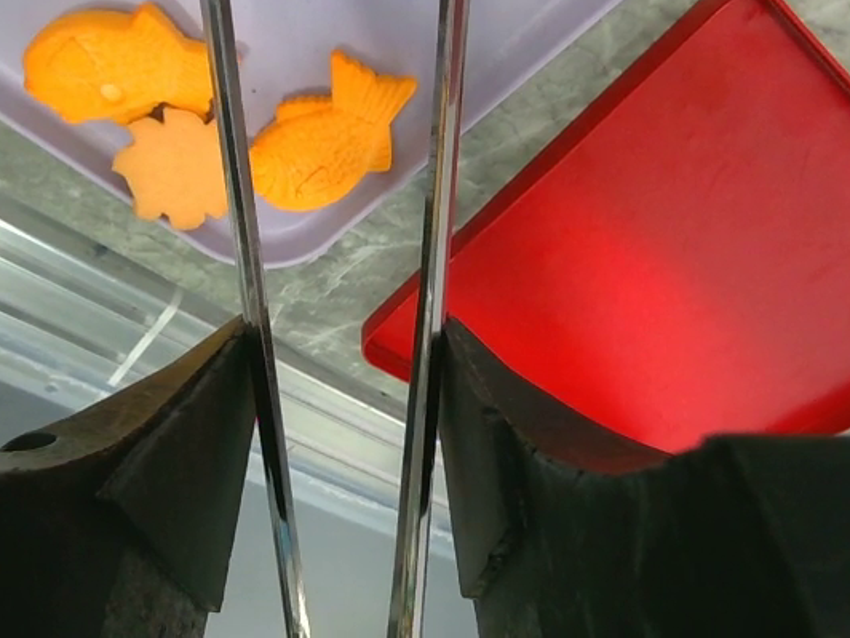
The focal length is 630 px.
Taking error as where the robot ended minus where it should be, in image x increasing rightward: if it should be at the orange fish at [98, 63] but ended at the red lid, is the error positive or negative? Positive
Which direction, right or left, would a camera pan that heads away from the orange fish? Right
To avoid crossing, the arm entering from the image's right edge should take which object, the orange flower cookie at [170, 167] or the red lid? The red lid
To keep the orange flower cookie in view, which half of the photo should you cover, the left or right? Right
